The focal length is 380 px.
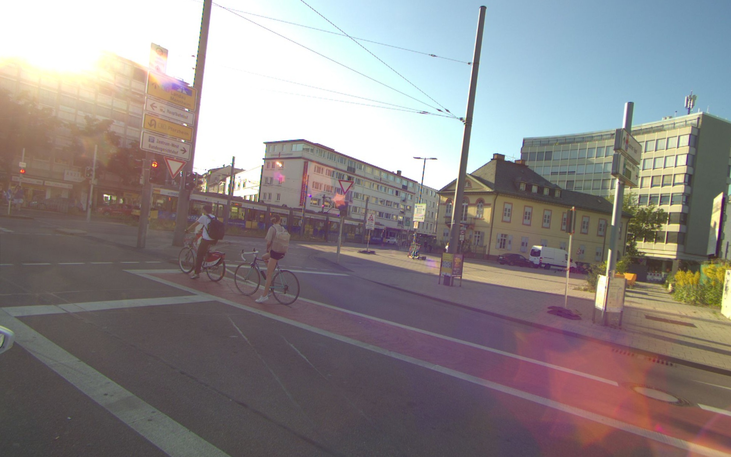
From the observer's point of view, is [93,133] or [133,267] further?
[93,133]

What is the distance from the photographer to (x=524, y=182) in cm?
5319

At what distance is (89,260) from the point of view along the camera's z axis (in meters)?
9.62

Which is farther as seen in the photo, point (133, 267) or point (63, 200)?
point (63, 200)

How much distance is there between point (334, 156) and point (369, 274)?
192 ft

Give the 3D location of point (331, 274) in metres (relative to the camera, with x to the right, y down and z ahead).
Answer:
(-1.38, 1.31, 14.31)

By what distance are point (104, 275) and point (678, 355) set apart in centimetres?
1203

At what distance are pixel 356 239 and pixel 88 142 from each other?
109 feet

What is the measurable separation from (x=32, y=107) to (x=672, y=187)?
300 ft

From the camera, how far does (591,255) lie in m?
56.8

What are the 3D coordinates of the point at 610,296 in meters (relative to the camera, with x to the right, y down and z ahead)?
(6.40, 1.47, 9.88)

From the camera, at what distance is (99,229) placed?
19.8m

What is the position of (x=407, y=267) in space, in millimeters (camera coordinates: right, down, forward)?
(2518, 1712, 23294)

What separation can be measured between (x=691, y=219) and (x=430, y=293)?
7433cm

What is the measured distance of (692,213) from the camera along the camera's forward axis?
6387 centimetres

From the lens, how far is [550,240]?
177ft

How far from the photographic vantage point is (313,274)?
13628 mm

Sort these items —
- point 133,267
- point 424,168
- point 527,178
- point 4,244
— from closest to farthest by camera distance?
1. point 133,267
2. point 4,244
3. point 424,168
4. point 527,178

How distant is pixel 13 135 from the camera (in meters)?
39.0

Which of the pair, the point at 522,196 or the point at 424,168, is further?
the point at 522,196

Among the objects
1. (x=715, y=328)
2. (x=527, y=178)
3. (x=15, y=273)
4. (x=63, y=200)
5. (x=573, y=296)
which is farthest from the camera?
(x=527, y=178)

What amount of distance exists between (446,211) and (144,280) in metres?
51.9

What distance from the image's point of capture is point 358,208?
79.4m
